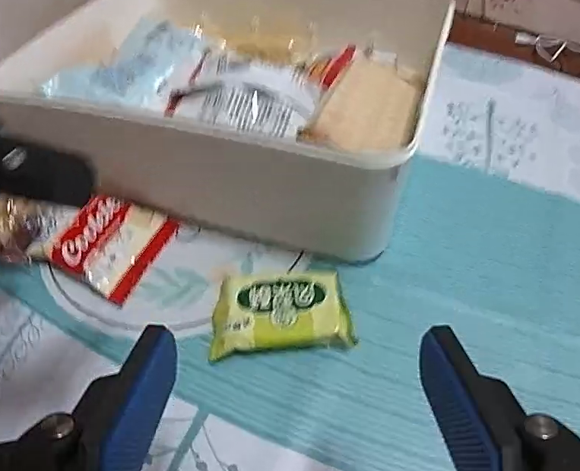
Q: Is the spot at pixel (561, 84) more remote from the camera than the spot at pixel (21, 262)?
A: yes
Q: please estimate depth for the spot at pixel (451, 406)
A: around 9.1 centimetres
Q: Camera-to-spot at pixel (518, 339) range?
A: around 22.9 centimetres
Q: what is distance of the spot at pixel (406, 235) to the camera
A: around 28.0 centimetres
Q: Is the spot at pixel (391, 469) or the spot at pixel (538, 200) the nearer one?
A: the spot at pixel (391, 469)
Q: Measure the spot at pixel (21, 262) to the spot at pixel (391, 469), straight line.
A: around 25.5 centimetres
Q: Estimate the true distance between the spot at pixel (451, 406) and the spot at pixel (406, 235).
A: around 19.6 centimetres
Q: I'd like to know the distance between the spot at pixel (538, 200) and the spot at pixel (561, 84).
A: around 19.4 centimetres
